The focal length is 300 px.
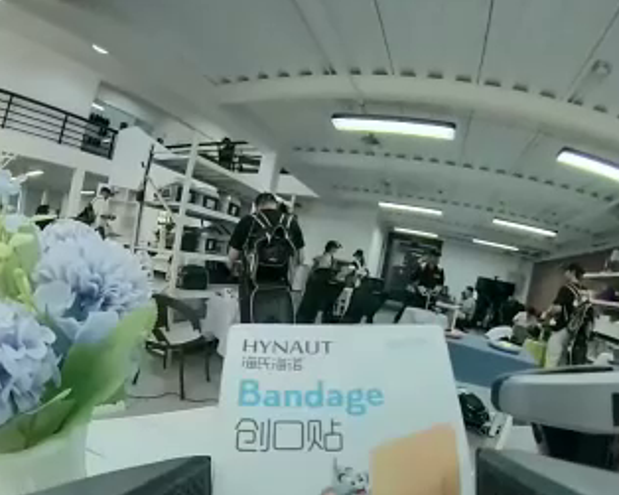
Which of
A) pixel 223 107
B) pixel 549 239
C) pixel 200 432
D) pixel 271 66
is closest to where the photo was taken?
pixel 200 432

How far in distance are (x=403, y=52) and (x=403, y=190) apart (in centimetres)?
294.9

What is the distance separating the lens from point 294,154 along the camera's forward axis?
4985 millimetres

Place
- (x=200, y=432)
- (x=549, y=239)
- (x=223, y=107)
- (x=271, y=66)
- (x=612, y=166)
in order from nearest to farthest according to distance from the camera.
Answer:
(x=200, y=432) → (x=612, y=166) → (x=271, y=66) → (x=223, y=107) → (x=549, y=239)

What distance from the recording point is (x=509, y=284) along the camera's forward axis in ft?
14.71

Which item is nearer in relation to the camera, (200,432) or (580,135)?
(200,432)

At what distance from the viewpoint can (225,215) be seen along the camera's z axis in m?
3.18

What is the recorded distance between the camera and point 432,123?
251.0 centimetres

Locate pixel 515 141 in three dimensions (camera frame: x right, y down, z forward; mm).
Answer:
(2228, -1306, 2896)

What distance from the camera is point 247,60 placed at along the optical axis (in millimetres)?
2769

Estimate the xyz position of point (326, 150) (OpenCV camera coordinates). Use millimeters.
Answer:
(243, -1521, 4731)

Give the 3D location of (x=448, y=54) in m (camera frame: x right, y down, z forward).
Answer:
(1.006, -1.554, 2.063)

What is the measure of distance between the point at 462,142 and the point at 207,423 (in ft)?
12.74

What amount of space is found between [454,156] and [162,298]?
3854 millimetres

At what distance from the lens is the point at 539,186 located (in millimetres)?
3680

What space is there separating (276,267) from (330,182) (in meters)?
3.50

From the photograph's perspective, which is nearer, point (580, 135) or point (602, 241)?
point (580, 135)

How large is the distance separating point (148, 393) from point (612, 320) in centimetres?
556.1

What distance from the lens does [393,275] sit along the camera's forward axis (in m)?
5.12

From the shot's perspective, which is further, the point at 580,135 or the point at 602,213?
the point at 602,213

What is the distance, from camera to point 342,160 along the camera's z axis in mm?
4722

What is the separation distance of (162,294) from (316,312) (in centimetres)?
150.1

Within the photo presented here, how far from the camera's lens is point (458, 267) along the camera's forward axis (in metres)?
4.80
